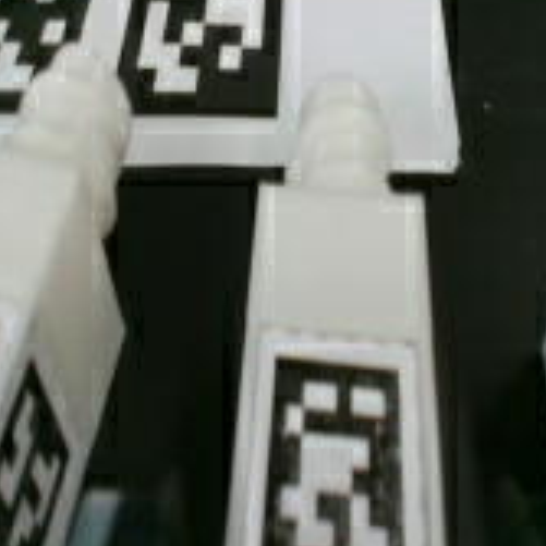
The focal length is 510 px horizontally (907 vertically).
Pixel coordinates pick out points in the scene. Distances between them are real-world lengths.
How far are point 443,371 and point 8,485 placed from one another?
0.282 feet

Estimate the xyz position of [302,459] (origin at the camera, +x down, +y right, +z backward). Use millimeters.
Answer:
(16, 5, -80)

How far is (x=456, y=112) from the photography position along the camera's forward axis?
0.473 ft

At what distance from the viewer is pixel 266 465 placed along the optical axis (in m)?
0.080

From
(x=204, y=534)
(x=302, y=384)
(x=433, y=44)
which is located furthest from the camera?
(x=433, y=44)

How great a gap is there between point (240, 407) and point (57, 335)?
36mm

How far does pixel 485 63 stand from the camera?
151mm

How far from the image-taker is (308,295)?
0.090m

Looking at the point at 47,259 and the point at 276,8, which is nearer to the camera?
the point at 47,259

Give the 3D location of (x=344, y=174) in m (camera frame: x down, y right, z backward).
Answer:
(-0.011, 0.015, -0.103)

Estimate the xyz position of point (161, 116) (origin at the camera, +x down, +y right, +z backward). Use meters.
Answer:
(-0.025, -0.031, -0.149)

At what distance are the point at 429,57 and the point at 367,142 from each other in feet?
0.186

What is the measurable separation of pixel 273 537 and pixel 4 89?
0.405 ft

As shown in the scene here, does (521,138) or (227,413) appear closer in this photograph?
(227,413)

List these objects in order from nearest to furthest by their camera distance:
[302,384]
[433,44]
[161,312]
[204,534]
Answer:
[302,384], [204,534], [161,312], [433,44]

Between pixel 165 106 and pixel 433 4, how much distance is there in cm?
8.6

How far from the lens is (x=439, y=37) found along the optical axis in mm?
156

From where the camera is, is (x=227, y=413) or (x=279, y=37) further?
(x=279, y=37)

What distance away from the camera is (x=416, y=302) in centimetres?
8.8

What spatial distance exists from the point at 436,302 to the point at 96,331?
76mm

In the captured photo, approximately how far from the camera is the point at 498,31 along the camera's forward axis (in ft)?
0.512

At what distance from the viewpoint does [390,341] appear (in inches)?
3.37

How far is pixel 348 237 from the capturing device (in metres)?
0.094
